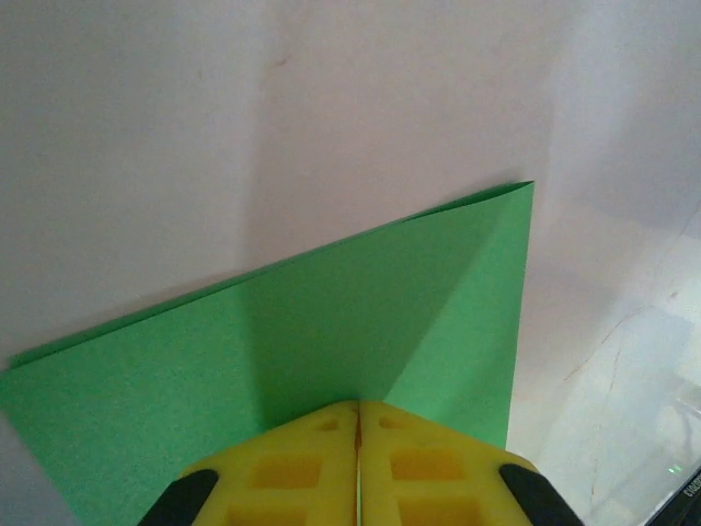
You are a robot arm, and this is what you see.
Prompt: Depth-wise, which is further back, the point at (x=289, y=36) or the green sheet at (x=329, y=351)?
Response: The green sheet at (x=329, y=351)

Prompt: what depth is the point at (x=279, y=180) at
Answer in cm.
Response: 6.5 cm

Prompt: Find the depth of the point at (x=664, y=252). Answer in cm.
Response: 15.5 cm

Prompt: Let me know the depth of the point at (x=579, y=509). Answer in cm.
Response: 21.5 cm

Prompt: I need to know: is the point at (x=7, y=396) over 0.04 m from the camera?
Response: Yep

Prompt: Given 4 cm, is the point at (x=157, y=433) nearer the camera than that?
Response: Nope

